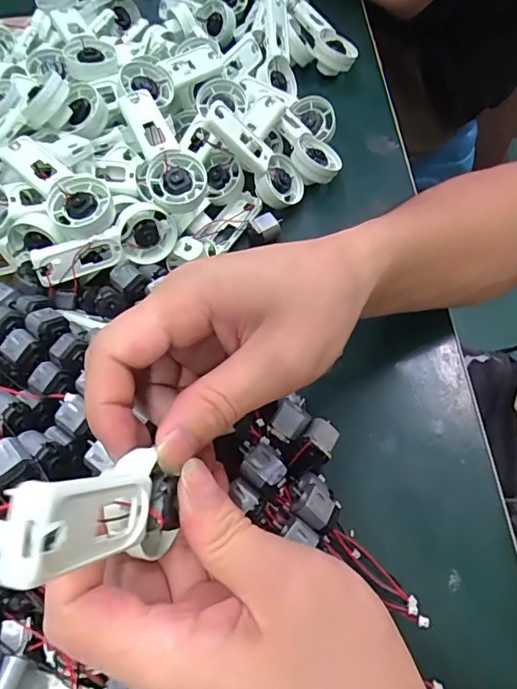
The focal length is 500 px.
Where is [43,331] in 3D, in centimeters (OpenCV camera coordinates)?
(-12.6, -0.8, 29.2)

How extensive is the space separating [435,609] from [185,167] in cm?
31.4

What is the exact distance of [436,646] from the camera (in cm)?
25.5

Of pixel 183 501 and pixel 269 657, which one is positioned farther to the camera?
pixel 183 501

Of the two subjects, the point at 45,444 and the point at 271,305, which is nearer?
the point at 271,305

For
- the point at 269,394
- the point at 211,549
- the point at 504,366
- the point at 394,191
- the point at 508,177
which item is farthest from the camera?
the point at 504,366

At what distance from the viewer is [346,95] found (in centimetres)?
45.8

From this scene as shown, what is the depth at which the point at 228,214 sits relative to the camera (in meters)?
0.40

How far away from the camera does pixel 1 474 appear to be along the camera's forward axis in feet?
0.71

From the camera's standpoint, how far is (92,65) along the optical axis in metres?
0.37

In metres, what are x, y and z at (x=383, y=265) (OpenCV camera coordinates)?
(0.058, -0.037, 0.232)

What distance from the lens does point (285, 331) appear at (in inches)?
7.51

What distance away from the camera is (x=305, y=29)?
468 mm

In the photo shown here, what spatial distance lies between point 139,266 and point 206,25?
0.946ft

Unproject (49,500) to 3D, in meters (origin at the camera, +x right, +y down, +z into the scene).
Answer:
(-0.052, 0.039, 0.123)

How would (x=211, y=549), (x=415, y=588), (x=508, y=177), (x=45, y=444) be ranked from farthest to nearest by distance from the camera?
1. (x=508, y=177)
2. (x=415, y=588)
3. (x=45, y=444)
4. (x=211, y=549)

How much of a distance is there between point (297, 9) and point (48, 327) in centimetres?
38.6

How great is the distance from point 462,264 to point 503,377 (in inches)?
9.72

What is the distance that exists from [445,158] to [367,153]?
494 millimetres

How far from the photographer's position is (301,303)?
0.20 meters

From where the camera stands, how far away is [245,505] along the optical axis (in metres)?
0.25

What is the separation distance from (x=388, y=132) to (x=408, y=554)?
33.8 centimetres

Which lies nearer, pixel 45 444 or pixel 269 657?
pixel 269 657
